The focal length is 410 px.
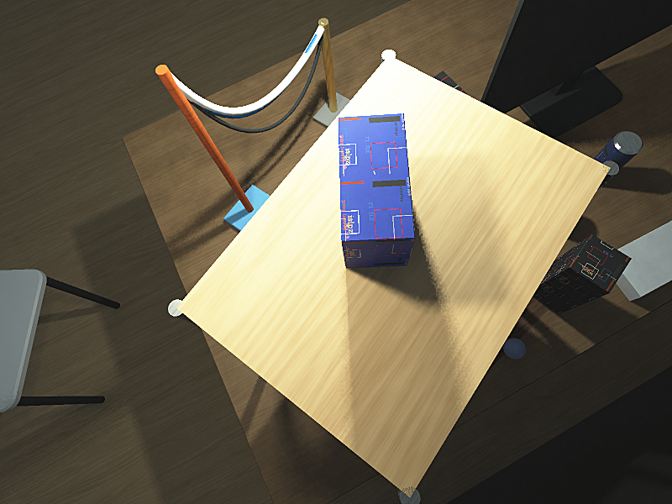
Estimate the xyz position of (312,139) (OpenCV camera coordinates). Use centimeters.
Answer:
(-5.6, -27.4, 101.0)

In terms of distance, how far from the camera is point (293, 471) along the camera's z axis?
775 mm

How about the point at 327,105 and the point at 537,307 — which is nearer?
the point at 537,307

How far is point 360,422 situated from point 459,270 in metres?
0.172

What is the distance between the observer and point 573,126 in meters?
0.960

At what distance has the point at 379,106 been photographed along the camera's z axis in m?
0.479

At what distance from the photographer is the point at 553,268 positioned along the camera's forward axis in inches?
30.88

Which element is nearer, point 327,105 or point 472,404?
point 472,404

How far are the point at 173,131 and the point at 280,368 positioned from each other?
856 mm

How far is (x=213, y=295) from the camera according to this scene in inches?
16.50

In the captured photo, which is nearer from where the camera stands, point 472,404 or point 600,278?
point 600,278

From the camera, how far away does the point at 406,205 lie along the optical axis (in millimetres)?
351

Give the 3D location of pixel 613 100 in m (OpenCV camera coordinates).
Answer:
(0.655, -0.357, 0.974)

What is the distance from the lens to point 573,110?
973 millimetres

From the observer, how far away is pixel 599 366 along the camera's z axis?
1560 mm

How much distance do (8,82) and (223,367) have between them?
2.369 m

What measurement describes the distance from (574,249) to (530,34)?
0.374m
